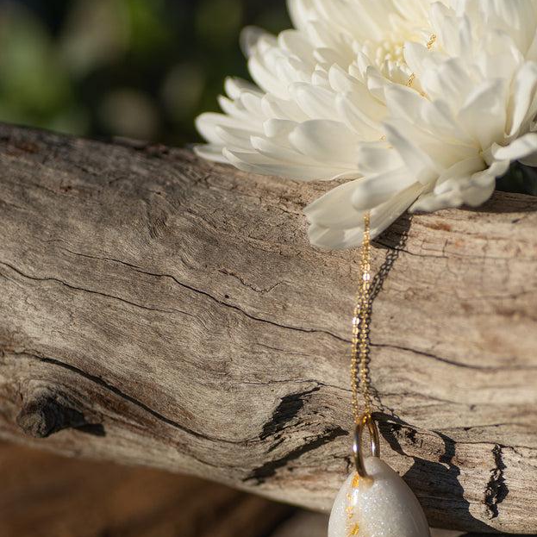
<question>In this picture, how far from the camera is the gold bail ring at 358,442? Answer in mm.</question>
<answer>Depth: 144 millimetres.</answer>
<question>what's the real distance the necklace at 371,485 to the gold bail ring at 358,442
Answer in mm.</question>
<answer>I'd say 6 millimetres.</answer>
<question>If I'm looking through this camera, how far away is the necklace? Answer in mm.</question>
<answer>Depth: 142 millimetres.</answer>
<question>The spot at 61,188 — depth? Answer in mm.</question>
<answer>About 164 millimetres.</answer>
<question>please estimate depth for the delicate chain at 363,335
Answer in mm.</question>
<answer>It's roughly 143 millimetres from the lens.</answer>
<question>Depth estimate for the knot in wood at 49,415, please. Answer in mm.</question>
<answer>It's about 157 millimetres away.</answer>
